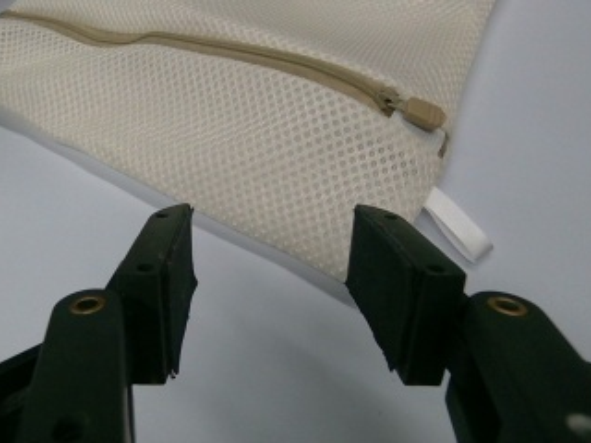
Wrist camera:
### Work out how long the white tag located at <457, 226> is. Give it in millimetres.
In real life, the white tag located at <457, 226> is about 31 mm long.

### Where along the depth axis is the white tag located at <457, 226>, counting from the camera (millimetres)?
Along the camera's viewing axis, the white tag located at <457, 226> is 163 mm out.

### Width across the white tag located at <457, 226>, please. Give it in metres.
The estimated width of the white tag located at <457, 226> is 0.013 m.

